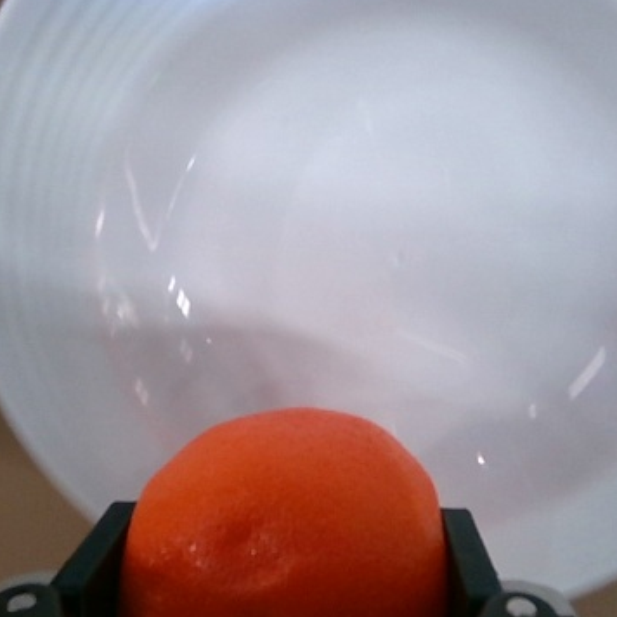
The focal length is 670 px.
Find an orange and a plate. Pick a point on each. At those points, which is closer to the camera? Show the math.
Orange: at (283, 578), depth ≈ 11.9 cm
Plate: at (491, 167), depth ≈ 17.7 cm
Compare the depths: 11.9 < 17.7
Answer: orange
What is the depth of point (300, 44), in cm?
16.4
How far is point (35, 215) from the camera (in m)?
0.162
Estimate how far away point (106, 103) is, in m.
0.157
